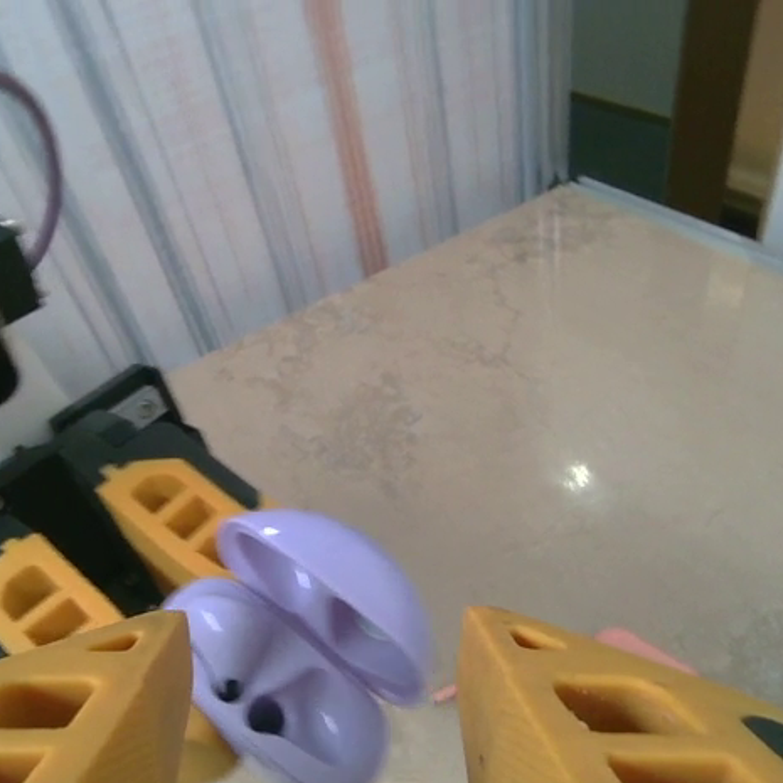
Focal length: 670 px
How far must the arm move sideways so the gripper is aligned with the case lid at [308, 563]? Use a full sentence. Laterally, the case lid at [308, 563] lies away from the gripper tips by 0.003 m to the left.
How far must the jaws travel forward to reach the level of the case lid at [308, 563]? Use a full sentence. The gripper's remaining advance to be level with the case lid at [308, 563] is 0.022 m.
